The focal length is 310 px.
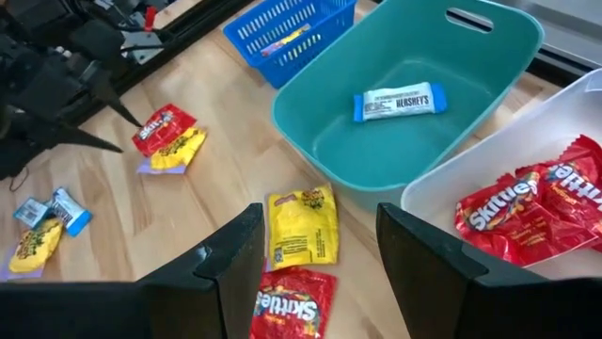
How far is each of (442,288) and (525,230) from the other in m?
0.192

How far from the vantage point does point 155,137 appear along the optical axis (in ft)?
1.337

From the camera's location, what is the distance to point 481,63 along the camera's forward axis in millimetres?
293

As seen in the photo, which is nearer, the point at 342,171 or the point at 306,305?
the point at 306,305

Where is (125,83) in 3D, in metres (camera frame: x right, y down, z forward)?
(-0.291, -0.142, 0.512)

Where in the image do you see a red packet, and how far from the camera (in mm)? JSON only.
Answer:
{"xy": [293, 306], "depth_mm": 253}

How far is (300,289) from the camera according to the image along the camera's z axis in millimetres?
259

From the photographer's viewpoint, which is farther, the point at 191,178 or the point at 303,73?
the point at 191,178

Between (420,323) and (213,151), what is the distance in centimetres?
34.0

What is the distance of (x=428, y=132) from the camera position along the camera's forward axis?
0.983ft

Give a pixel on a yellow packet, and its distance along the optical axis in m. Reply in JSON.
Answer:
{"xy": [303, 226], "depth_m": 0.274}

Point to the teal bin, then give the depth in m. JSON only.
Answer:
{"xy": [489, 56], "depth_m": 0.281}

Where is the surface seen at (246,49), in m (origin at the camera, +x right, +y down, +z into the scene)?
(-0.072, -0.165, 0.425)

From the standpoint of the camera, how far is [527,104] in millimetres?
285

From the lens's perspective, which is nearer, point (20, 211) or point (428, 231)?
point (428, 231)

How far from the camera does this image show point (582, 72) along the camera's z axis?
26.4 centimetres

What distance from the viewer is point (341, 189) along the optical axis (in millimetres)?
258

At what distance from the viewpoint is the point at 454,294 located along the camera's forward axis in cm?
6.4

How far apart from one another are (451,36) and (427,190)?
175 mm

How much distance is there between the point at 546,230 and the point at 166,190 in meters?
0.370
